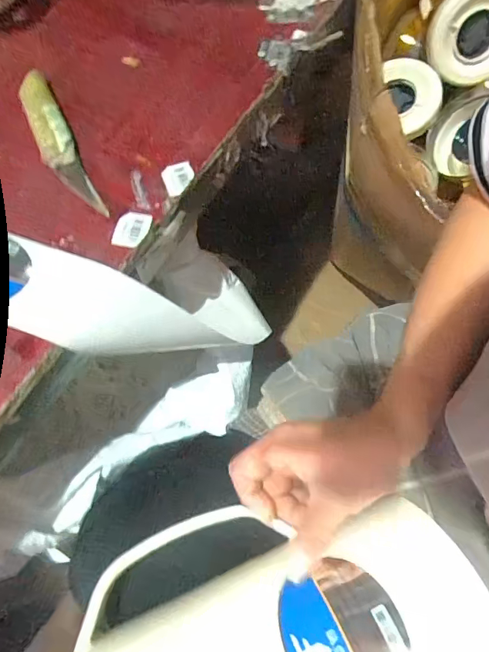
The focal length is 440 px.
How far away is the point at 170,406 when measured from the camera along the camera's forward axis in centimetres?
53.3

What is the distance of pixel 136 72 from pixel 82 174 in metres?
0.144

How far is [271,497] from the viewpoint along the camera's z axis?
0.306m

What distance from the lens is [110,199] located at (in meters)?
0.385

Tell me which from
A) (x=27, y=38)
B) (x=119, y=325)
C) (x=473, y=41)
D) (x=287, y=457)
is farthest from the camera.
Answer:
(x=473, y=41)

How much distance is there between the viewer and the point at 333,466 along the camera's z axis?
27.7 centimetres

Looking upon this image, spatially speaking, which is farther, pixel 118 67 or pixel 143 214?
pixel 118 67

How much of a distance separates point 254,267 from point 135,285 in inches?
29.70

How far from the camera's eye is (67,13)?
485 millimetres

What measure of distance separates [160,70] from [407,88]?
0.444m

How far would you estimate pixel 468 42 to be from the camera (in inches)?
25.79

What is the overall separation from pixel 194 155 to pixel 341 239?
1.615ft

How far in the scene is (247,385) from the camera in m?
0.522

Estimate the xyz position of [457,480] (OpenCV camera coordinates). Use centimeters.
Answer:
(14.2, 10.3, 29.2)

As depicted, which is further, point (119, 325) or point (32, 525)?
point (32, 525)

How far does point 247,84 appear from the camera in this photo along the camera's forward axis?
0.448 meters

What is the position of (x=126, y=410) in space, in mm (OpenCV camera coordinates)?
(-159, 113, 588)

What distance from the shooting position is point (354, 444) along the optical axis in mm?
281

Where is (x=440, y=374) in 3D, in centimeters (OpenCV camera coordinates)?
(13.5, 3.3, 30.1)

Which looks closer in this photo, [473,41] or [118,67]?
[118,67]

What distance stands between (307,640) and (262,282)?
930 millimetres

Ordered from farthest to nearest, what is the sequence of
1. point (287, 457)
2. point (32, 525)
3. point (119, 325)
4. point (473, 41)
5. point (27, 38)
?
point (473, 41) > point (27, 38) > point (32, 525) > point (119, 325) > point (287, 457)

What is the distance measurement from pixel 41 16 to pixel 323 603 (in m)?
0.604
